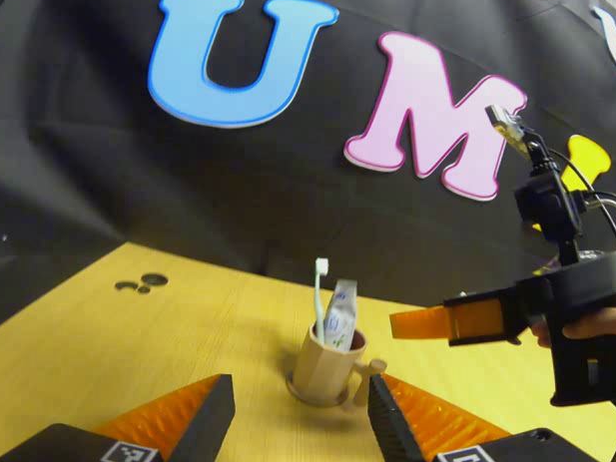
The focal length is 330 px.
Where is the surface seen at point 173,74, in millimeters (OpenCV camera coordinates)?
(-244, -326, 481)

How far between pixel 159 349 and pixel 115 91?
1.749 ft

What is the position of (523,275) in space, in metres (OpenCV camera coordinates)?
(0.567, 0.129, 0.696)

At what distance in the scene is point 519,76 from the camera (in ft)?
1.669

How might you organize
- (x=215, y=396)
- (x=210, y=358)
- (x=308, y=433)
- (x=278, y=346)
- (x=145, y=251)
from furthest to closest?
(x=145, y=251), (x=278, y=346), (x=210, y=358), (x=308, y=433), (x=215, y=396)

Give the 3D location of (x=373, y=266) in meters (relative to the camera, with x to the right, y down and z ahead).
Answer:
(0.146, 0.090, 0.692)

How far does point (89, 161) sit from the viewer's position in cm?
53.4

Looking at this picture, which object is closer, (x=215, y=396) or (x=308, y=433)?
(x=215, y=396)

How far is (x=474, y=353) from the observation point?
541 mm

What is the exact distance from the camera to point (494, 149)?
0.575 metres

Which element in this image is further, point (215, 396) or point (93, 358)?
point (93, 358)

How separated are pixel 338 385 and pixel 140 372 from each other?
0.840 ft

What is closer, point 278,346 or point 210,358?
point 210,358

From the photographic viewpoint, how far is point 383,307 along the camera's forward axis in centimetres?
70.3

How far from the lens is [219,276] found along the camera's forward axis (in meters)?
0.656

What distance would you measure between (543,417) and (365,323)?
1.377 feet

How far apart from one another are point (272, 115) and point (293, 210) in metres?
0.211

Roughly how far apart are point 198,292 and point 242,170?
276 mm

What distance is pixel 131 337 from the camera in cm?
38.7

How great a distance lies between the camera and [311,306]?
64.0 centimetres

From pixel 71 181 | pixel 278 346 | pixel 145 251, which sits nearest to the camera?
pixel 278 346

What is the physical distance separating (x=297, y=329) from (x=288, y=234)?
21.9 cm

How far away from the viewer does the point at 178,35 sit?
0.447 metres
